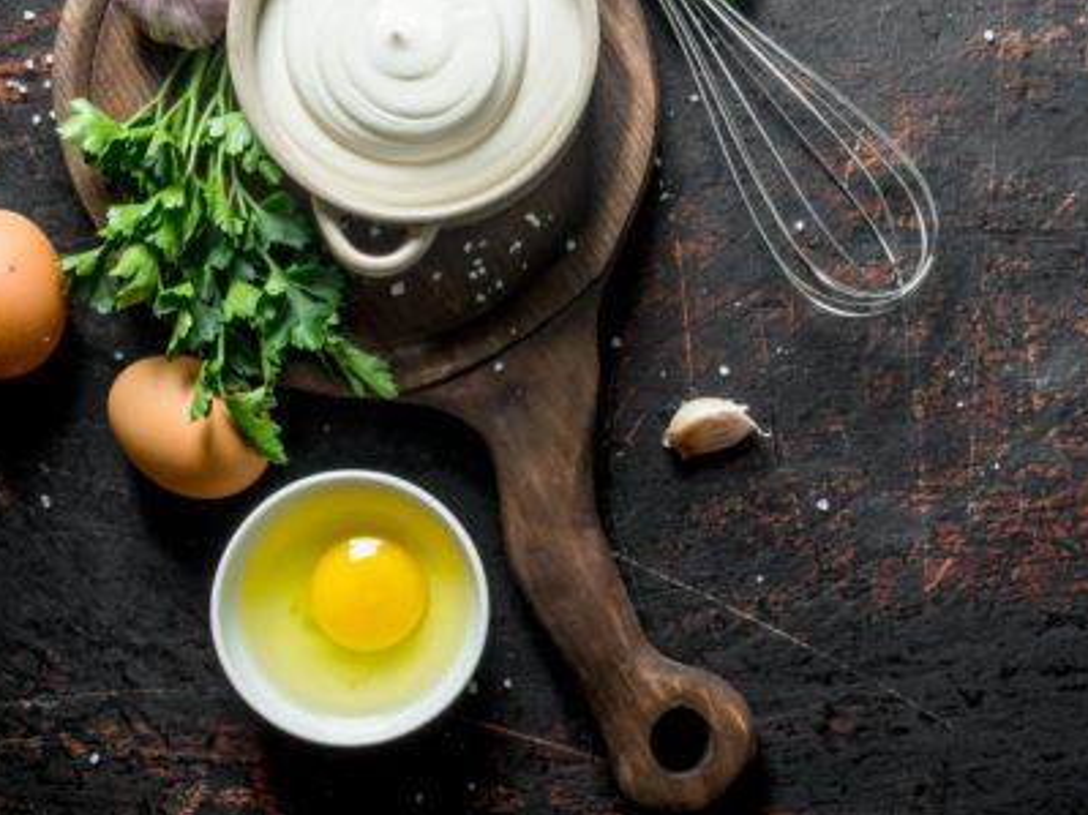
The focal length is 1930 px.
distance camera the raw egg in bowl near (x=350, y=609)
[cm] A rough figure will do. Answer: About 65 cm from the camera.
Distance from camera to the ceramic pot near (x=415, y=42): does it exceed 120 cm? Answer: no
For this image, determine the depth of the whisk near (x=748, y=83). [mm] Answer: 689 mm, roughly.
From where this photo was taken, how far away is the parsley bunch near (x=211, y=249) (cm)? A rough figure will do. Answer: Maybe 63 cm.
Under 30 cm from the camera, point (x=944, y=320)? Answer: no
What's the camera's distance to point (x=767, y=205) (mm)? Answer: 690 mm.
